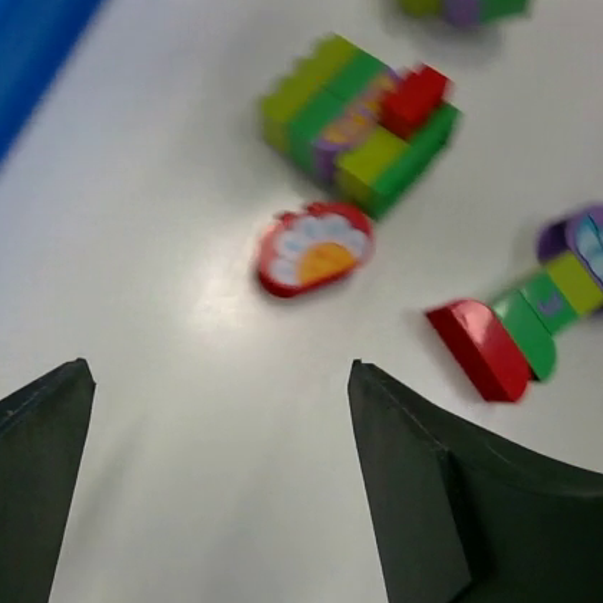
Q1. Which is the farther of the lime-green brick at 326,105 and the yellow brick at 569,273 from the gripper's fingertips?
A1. The yellow brick.

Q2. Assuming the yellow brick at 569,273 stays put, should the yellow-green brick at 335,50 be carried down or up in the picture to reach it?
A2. Down.

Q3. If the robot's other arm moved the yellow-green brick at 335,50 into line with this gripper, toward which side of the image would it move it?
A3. Left.

